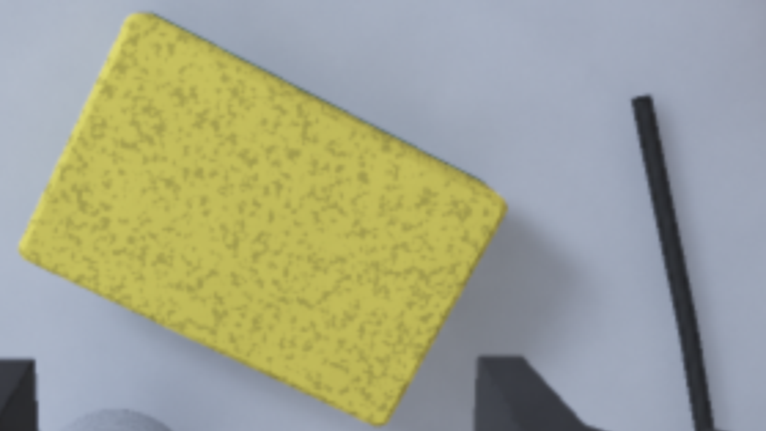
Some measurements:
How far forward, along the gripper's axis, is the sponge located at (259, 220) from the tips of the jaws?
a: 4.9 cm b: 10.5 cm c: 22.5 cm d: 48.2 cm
b
